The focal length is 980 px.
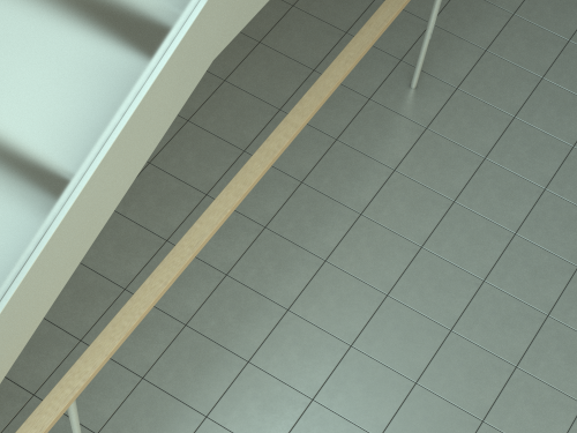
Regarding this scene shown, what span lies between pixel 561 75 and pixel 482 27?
1.60 ft

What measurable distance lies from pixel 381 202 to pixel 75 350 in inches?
63.3

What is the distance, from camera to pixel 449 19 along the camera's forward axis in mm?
5614

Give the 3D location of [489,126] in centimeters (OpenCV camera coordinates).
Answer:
(98, -41, 516)

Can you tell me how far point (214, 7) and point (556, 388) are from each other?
2.23m

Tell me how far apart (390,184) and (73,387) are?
2253mm

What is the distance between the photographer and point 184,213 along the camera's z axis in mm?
4639

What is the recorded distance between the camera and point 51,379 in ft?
13.2

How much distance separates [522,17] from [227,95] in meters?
1.67

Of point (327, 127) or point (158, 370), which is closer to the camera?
point (158, 370)

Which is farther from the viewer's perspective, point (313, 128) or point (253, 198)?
point (313, 128)

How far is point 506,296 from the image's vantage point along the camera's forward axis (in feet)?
14.9

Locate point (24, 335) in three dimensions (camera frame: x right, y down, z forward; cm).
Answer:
(-77, 34, 285)

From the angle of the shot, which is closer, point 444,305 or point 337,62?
point 337,62

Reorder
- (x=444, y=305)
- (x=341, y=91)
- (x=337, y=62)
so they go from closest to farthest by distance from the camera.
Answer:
(x=337, y=62), (x=444, y=305), (x=341, y=91)

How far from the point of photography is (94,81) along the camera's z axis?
8.70ft

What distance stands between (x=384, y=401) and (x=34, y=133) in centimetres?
215

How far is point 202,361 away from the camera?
13.6 feet

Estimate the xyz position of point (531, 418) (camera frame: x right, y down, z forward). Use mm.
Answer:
(1030, 840, 4136)

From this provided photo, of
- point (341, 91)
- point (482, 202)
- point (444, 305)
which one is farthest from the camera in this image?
point (341, 91)

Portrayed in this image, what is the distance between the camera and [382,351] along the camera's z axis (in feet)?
14.0

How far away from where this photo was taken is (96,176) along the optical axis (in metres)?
2.84

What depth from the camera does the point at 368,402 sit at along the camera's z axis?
4.11m
